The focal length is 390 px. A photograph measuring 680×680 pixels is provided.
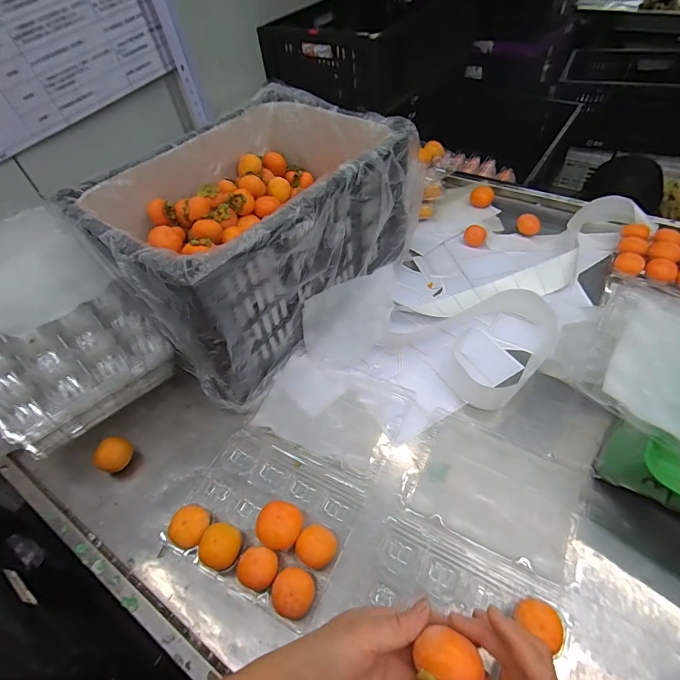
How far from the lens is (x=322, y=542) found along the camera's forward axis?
48.2 cm

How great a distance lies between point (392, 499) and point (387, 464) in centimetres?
5.3

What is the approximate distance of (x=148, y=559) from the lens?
51.1cm

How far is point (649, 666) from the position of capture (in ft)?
1.360

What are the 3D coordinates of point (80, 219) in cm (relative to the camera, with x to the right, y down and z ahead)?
(-36.4, -17.0, 55.0)

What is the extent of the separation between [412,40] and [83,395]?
122.7 cm

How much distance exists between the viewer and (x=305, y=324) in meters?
0.703

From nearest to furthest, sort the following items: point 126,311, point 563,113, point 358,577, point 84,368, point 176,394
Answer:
point 358,577
point 84,368
point 126,311
point 176,394
point 563,113

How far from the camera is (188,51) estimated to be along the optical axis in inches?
37.52

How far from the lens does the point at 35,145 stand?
2.661 feet

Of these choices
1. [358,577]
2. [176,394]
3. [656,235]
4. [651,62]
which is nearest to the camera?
[358,577]

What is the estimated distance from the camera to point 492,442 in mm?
576

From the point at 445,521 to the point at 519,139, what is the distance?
1393mm

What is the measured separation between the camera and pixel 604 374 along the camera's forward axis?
480 mm

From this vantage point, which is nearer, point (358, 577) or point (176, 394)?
point (358, 577)

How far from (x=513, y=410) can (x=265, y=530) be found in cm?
41.5

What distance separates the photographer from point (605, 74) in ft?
5.826

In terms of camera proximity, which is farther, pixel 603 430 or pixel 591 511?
pixel 603 430

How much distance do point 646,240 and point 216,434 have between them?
3.084ft

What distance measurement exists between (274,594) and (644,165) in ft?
4.079

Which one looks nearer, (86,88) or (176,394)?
(176,394)

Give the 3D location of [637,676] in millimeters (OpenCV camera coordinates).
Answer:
(312, 353, 410)

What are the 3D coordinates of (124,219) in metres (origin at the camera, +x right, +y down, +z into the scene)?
(-0.366, -0.205, 0.663)
